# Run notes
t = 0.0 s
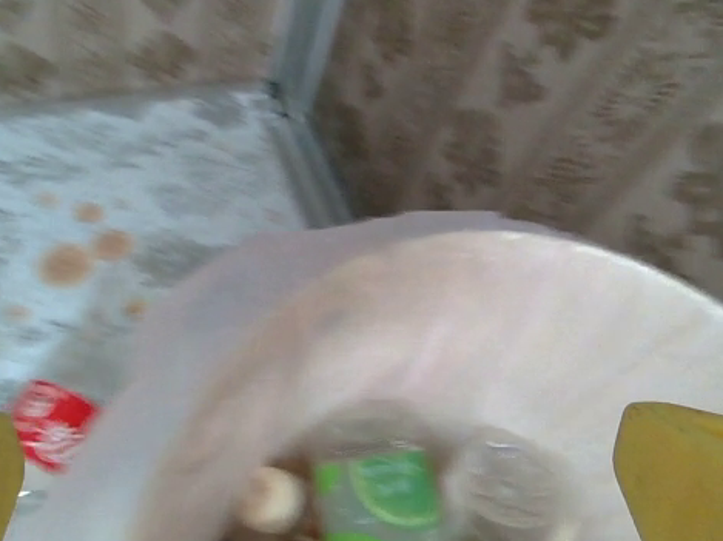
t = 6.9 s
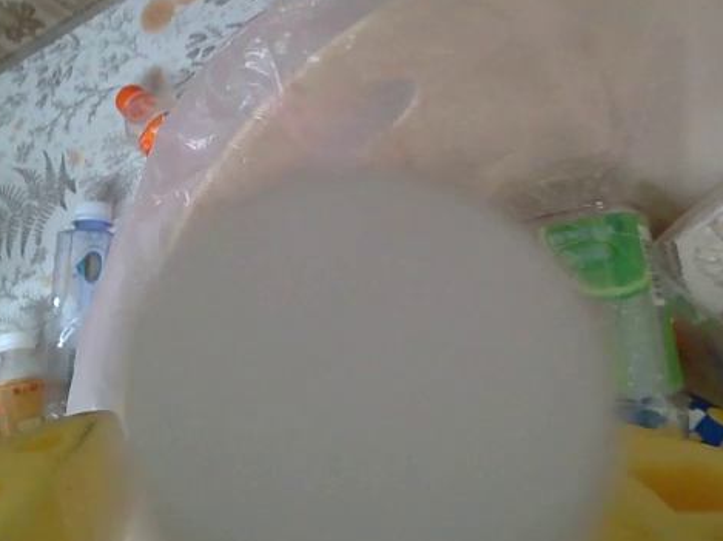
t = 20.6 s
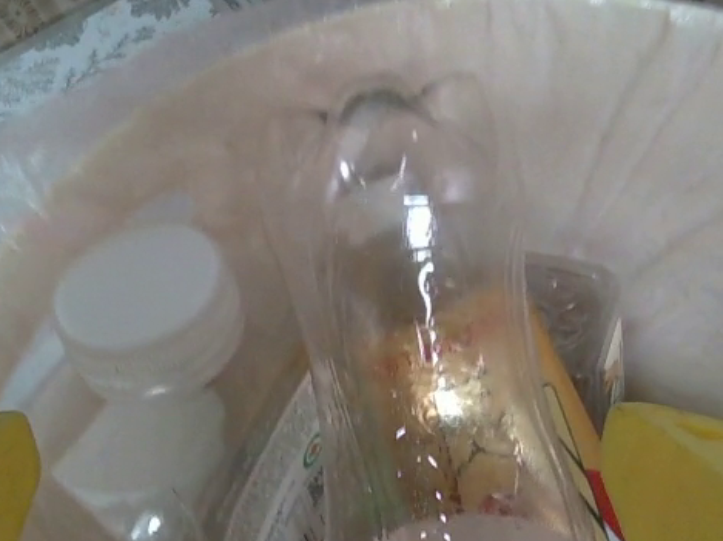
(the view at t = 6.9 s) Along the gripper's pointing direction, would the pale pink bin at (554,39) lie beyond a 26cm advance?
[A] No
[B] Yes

A

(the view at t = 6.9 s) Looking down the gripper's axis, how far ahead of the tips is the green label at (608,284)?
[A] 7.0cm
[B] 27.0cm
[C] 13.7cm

C

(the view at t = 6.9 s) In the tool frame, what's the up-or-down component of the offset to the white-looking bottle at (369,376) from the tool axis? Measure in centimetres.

1.8cm up

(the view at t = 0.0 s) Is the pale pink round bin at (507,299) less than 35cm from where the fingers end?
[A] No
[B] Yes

B

